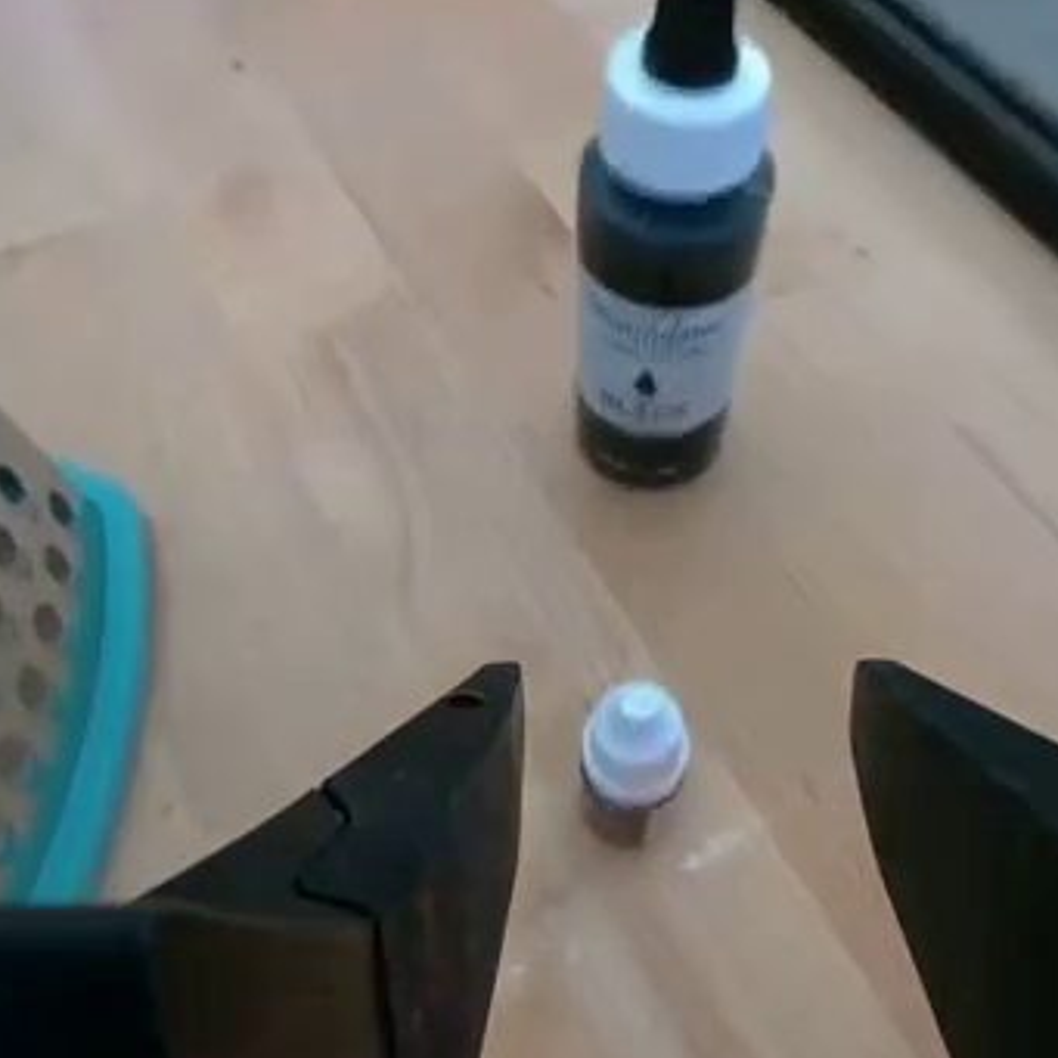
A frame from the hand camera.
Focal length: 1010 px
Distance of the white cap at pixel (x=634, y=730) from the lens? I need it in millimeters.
Approximately 153 millimeters.
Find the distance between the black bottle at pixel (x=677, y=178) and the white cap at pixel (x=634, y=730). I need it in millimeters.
Approximately 87 millimeters.
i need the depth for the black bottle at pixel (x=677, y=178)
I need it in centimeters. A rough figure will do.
Approximately 16 centimeters.
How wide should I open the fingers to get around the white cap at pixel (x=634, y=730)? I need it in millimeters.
Approximately 17 millimeters.
